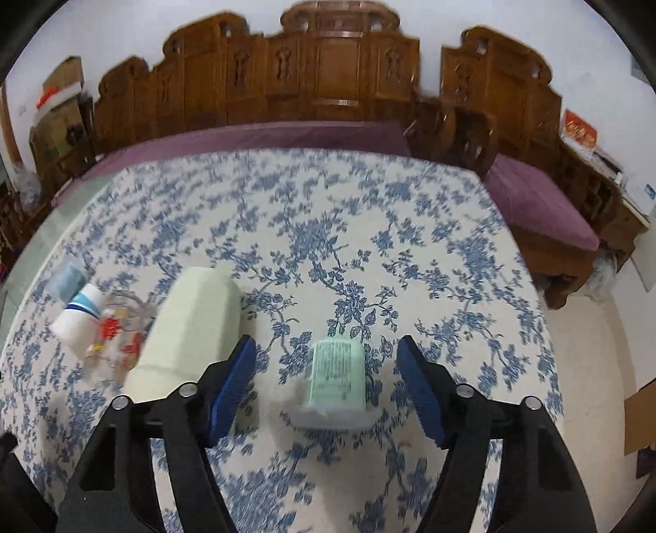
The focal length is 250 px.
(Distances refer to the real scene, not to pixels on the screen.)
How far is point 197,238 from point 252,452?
0.948ft

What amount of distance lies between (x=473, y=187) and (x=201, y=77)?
1.340 meters

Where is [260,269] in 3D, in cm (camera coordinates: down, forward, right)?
(-0.9, 29.2, -7.8)

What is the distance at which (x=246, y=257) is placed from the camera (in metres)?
0.305

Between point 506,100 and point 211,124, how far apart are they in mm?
1465

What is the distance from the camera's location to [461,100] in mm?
812

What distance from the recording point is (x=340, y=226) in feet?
1.120

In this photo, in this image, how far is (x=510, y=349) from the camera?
0.219 metres

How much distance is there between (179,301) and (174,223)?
25.0cm

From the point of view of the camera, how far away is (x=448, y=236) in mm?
332

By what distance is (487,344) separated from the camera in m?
0.226

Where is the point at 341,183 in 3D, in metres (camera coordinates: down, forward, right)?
(-0.159, 0.413, 0.025)

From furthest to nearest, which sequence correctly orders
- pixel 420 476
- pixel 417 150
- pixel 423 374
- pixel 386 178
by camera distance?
pixel 417 150 → pixel 386 178 → pixel 420 476 → pixel 423 374

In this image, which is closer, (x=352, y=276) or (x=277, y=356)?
(x=277, y=356)

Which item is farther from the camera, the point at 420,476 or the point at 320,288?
the point at 320,288

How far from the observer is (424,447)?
16.8 centimetres

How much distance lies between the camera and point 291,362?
22.2cm
